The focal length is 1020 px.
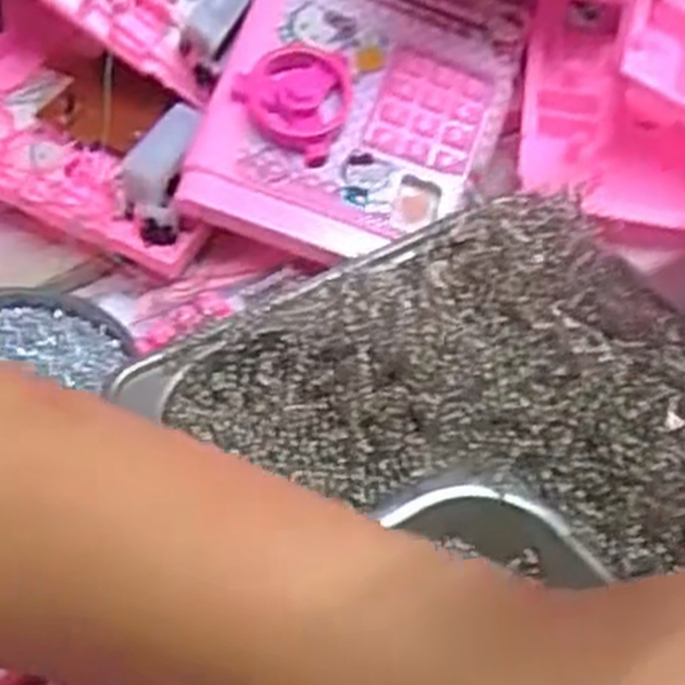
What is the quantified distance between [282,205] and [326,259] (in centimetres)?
3.2

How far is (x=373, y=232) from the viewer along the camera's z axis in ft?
1.522

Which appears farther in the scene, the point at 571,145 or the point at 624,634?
the point at 571,145

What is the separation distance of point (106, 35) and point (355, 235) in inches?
6.80

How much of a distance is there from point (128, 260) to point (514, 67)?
0.685 ft

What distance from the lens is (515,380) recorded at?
1.187 feet

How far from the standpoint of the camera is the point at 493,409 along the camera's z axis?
1.176ft

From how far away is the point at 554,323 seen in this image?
0.372 meters

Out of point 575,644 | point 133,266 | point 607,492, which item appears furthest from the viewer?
point 133,266

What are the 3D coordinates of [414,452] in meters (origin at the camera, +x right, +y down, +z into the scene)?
(0.025, 0.039, 0.362)

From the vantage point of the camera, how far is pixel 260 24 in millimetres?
494

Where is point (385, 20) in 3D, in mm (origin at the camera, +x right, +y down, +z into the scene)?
(20, -156, 508)

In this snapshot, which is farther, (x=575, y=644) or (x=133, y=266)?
(x=133, y=266)

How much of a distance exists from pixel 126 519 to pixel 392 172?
28.8 cm

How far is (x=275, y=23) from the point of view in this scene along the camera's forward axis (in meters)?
0.493

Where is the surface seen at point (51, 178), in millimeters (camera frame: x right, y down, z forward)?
(-143, -80, 498)

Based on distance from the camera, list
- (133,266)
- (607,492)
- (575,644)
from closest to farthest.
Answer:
(575,644)
(607,492)
(133,266)

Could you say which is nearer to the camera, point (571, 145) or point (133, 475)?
point (133, 475)

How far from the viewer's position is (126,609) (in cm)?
22.5

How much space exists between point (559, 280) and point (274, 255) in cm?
14.1

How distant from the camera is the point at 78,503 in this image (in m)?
0.228

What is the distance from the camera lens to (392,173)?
1.569ft

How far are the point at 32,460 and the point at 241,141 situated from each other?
0.868ft
